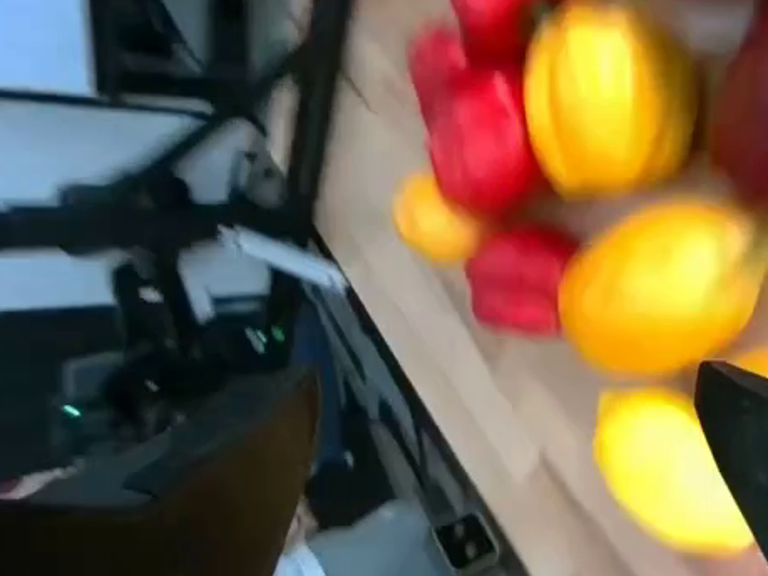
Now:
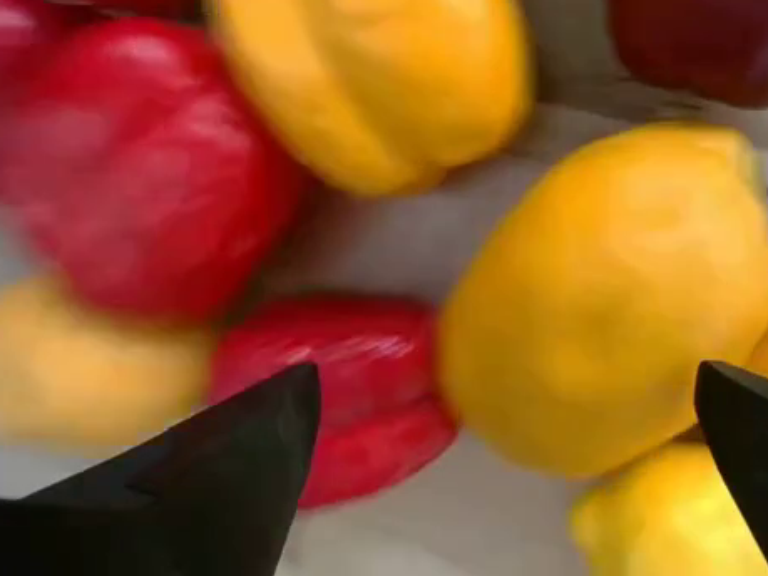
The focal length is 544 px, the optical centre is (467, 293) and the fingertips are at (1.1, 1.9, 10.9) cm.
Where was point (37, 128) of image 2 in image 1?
[455, 107]
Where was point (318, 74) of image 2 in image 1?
[547, 122]
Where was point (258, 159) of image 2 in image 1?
[523, 150]
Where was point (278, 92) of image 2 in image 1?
[532, 126]
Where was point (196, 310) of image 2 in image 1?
[483, 211]
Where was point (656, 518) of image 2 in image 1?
[627, 414]
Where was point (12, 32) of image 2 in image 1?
[460, 61]
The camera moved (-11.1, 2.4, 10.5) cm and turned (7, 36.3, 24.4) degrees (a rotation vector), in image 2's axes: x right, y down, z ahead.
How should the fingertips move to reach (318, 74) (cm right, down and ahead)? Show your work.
Same point in image 1: (547, 122)
Lens distortion: small
Without the rotation = (547, 122) rotated by (-7, -36.3, -24.4) degrees = (114, 233)
Shift in x = 114 − 318 = -204 px
Pixels from centre = 114 − 467 = -353 px
Depth = (focal length × move right − pixels from centre × move ahead) / shift = (544 × (-11.1) − (-353) × 10.5) / (-204) = (-6038.4 − (-3706.5)) / (-204) = -2331.9 / (-204) = 11.4 cm
Right of the camera = (x − centre x) × depth / focal length = (318 − 467) × 11.4 / 544 = -3.1 cm
Down from the camera = (y − centre y) × depth / focal length = (74 − 293) × 11.4 / 544 = -4.6 cm
Offset = (right, down, depth) − fingertips = (-3.1, -4.6, 11.4) − (1.1, 1.9, 10.9) = (-4.2, -6.5, 0.5) cm
Is that point where the fingertips would close? no
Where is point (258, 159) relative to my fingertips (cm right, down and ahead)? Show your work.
Same point in image 1: (523, 150)
Lens distortion: small
Without the rotation = (523, 150) rotated by (-7, -36.3, -24.4) degrees = (97, 271)
Shift in x = 97 − 258 = -161 px
Pixels from centre = 97 − 467 = -370 px
Depth = (focal length × move right − pixels from centre × move ahead) / shift = (544 × (-11.1) − (-370) × 10.5) / (-161) = (-6038.4 − (-3885)) / (-161) = -2153.4 / (-161) = 13.4 cm
Right of the camera = (x − centre x) × depth / focal length = (258 − 467) × 13.4 / 544 = -5.1 cm
Down from the camera = (y − centre y) × depth / focal length = (159 − 293) × 13.4 / 544 = -3.3 cm
Offset = (right, down, depth) − fingertips = (-5.1, -3.3, 13.4) − (1.1, 1.9, 10.9) = (-6.2, -5.2, 2.5) cm
Is that point where the fingertips would close? no
